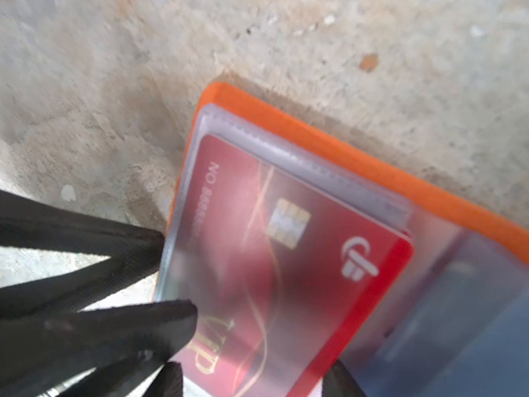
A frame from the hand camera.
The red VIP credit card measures 5.6 cm across.
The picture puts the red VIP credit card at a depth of 8.4 cm.
